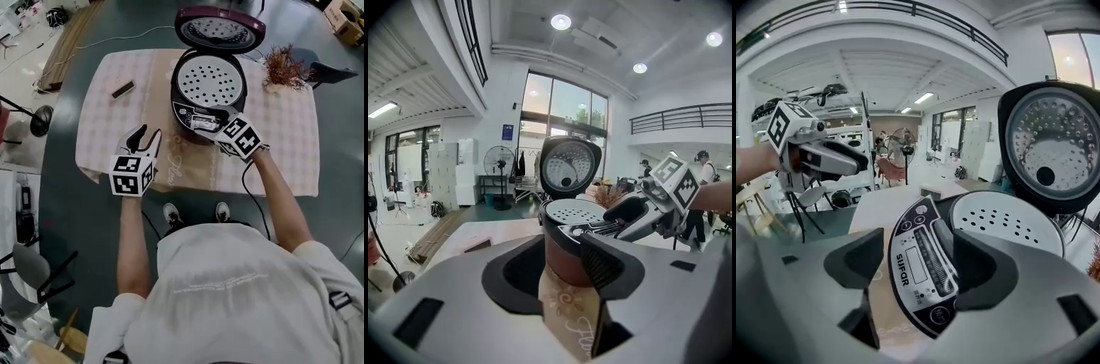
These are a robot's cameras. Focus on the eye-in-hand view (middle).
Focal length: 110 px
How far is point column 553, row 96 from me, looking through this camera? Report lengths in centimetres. 320.7 centimetres.
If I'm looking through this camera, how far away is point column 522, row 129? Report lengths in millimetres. 3164 millimetres.
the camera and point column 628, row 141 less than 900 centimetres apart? Yep.
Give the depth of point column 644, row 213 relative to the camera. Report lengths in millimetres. 148 millimetres.
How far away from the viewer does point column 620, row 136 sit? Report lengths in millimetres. 3928 millimetres.
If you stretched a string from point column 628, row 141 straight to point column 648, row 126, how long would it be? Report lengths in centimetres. 114.3 centimetres.
